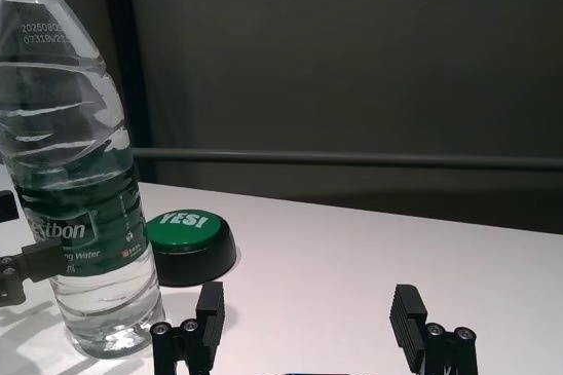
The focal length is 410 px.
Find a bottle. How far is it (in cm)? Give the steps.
Location: (69, 169)
Edge pixels: (15, 190), (132, 151)
Apparent size = √((132 - 15)² + (190 - 151)²) = 123 px
Physical size ≈ 6.2 cm
Distance = focal length · physical size / apparent size = 410 · 6.2 / 123 = 20.7 cm
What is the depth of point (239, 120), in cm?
88.7
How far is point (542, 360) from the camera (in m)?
0.259
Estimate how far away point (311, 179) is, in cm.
93.7
